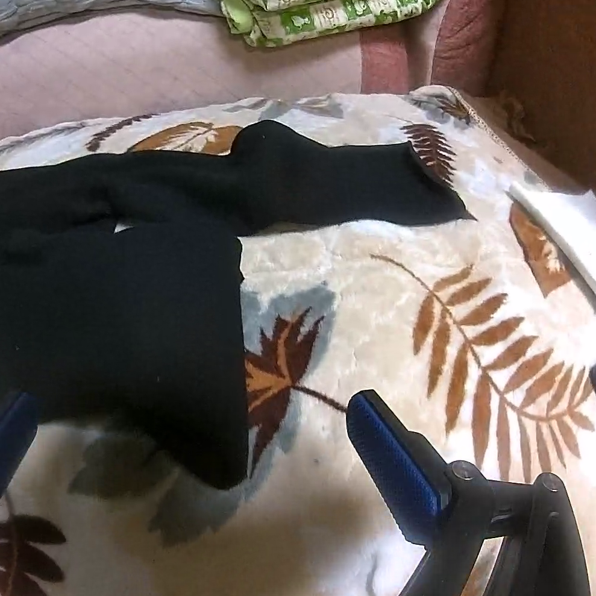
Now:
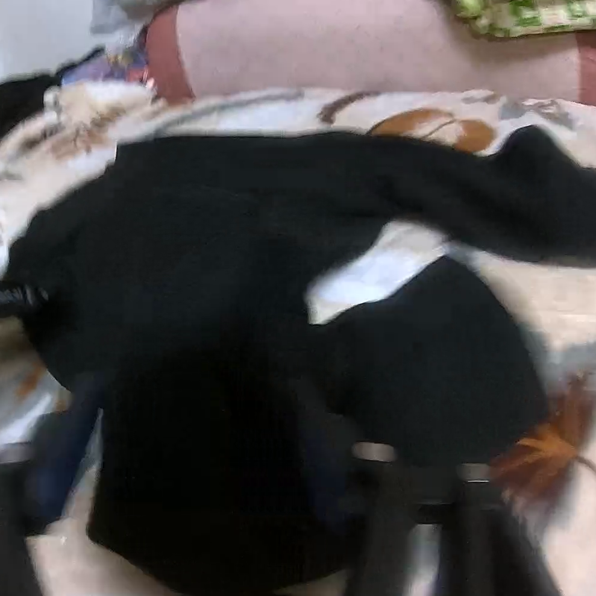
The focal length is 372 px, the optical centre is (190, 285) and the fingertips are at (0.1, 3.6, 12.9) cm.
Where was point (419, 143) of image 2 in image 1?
[168, 154]
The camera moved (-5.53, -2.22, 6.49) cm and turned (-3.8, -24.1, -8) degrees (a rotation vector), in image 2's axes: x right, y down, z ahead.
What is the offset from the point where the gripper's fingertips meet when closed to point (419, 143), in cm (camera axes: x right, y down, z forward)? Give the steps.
In image 1: (168, 154)
Lens distortion: too large to triangulate
Estimated depth ≈ 21.9 cm
Right of the camera ≈ 16.6 cm
Down from the camera ≈ -10.3 cm
Offset = (right, down, depth) − fingertips = (16.6, -10.3, 21.9) − (0.1, 3.6, 12.9) = (16.5, -13.9, 9.0) cm
Between the fingers? no
